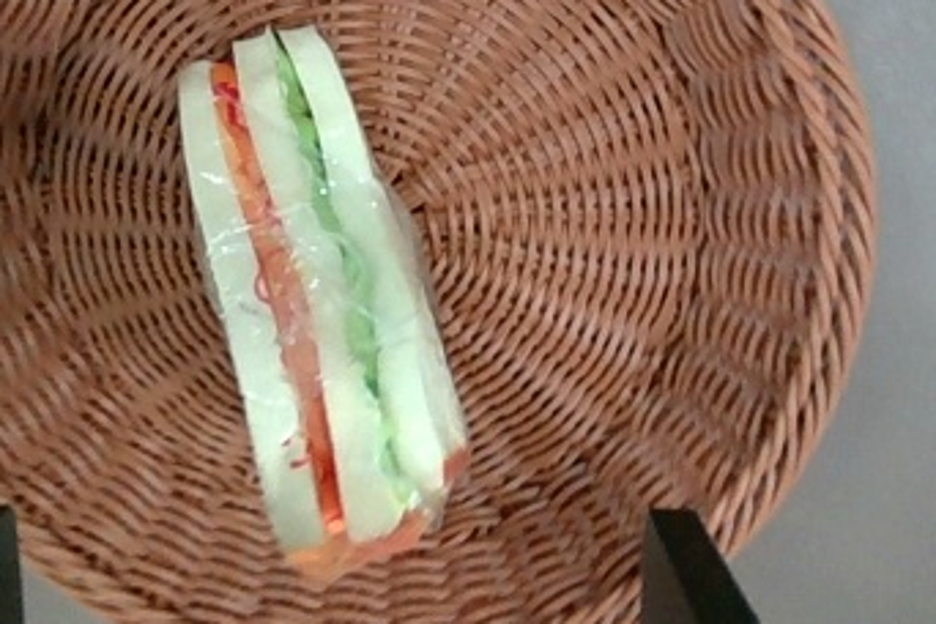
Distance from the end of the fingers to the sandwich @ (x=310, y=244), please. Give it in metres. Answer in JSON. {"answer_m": 0.121}
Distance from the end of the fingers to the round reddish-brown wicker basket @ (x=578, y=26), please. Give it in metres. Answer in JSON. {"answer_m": 0.200}
